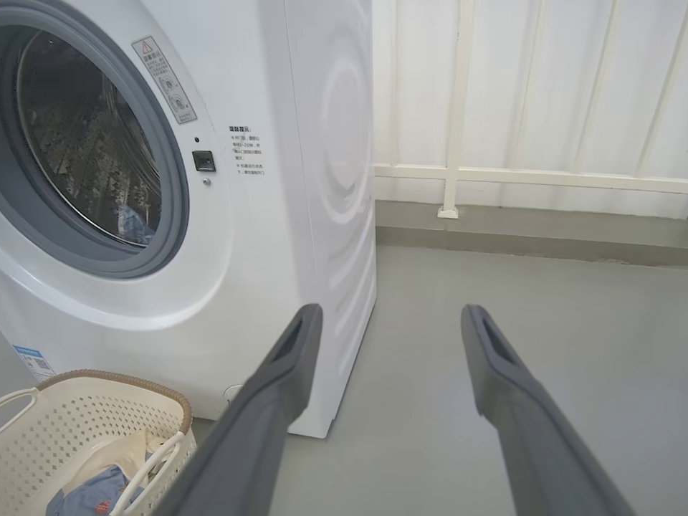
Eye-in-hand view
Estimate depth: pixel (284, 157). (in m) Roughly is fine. 0.35 meters
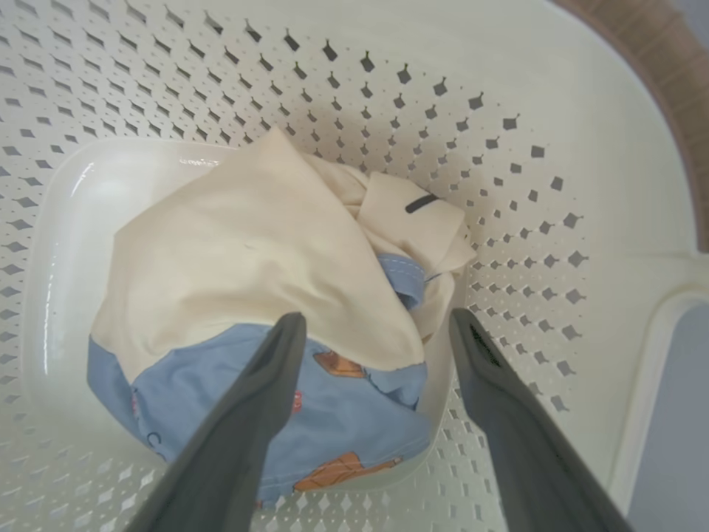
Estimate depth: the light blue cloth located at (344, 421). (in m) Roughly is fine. 0.16 meters
